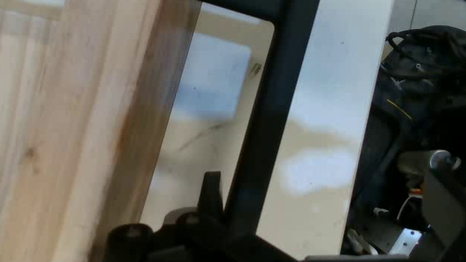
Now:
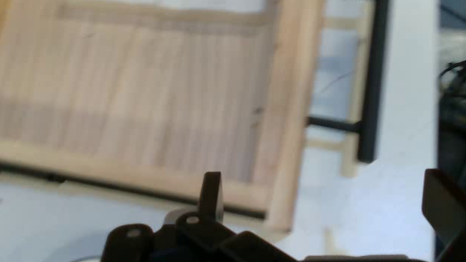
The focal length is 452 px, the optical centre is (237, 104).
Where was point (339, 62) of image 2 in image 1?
[216, 99]
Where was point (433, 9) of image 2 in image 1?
[381, 25]
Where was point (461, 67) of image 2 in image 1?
[400, 39]
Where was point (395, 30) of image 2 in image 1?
[315, 54]
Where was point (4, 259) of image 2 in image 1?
out of view
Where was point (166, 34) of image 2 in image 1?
out of view
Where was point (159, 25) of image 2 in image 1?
out of view
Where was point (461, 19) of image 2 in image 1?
out of view
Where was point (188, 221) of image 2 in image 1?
on the gripper
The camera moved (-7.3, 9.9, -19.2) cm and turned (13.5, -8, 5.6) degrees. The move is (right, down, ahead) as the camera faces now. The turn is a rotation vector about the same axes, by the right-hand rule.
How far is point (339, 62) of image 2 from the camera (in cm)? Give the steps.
In image 1: (216, 99)
Lens distortion: small
With the camera's turn undone = (216, 99) rotated by (-13.5, 8, -5.6) degrees = (285, 206)
Parallax in y = 206 - 62 = 144 px
Pixels from centre = 206 - 104 = 102 px
Depth = (focal length · move down - pixels from centre · move ahead) / parallax = (452 · 9.9 - 102 · (-19.2)) / 144 = (4474.8 - (-1958.4)) / 144 = 6433.2 / 144 = 44.7 cm
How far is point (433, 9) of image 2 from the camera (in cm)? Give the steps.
In image 1: (381, 25)
Lens distortion: small
With the camera's turn undone = (381, 25) rotated by (-13.5, 8, -5.6) degrees = (448, 114)
Parallax in y = 114 - 9 = 105 px
Pixels from centre = 114 - 104 = 10 px
Depth = (focal length · move down - pixels from centre · move ahead) / parallax = (452 · 9.9 - 10 · (-19.2)) / 105 = (4474.8 - (-192)) / 105 = 4666.8 / 105 = 44.4 cm
